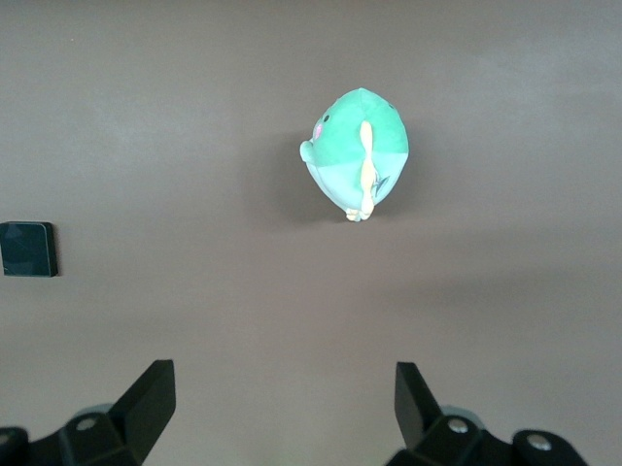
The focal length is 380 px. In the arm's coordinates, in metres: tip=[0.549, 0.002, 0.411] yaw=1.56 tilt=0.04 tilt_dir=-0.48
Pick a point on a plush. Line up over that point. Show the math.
Plush: at (355, 155)
Going straight down, the gripper lands at: (308, 233)
Error right in the picture: about 0.052 m
Error up in the picture: about 0.105 m
Picture right, in the arm's axes = (cos(yaw), sin(yaw)) = (cos(1.56), sin(1.56)) = (0.011, 1.000)
Picture up, in the arm's axes = (-sin(yaw), cos(yaw)) = (-1.000, 0.011)
Move = error right * picture right + error up * picture up = 0.052 * (0.011, 1.000) + 0.105 * (-1.000, 0.011) = (-0.104, 0.053) m
New position = tip + move = (0.549, 0.002) + (-0.104, 0.053) = (0.445, 0.055) m
Distance to move = sqrt((-0.104)^2 + 0.053^2) = 0.117 m
Lined up before the move (within 0.02 m)? 0.117 >= 0.02, so no
